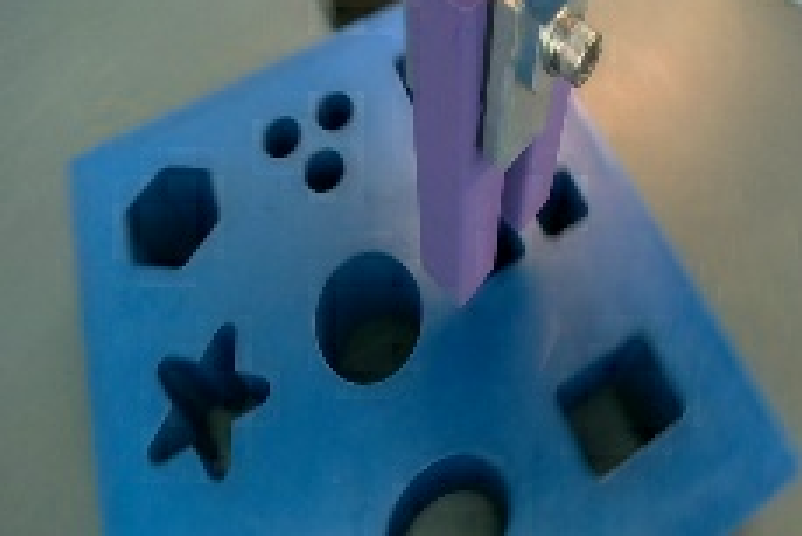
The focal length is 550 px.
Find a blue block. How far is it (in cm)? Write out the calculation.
Pixel: (246, 253)
Edges: (88, 368), (705, 310)
Apparent size = sqrt((705 - 88)^2 + (368 - 310)^2) = 620 px
True size: about 24.4 cm
Distance = focal length * true size / apparent size = 550 * 24.4 / 620 = 21.6 cm
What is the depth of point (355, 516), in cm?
18.9
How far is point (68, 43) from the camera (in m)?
0.35
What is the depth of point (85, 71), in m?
0.34
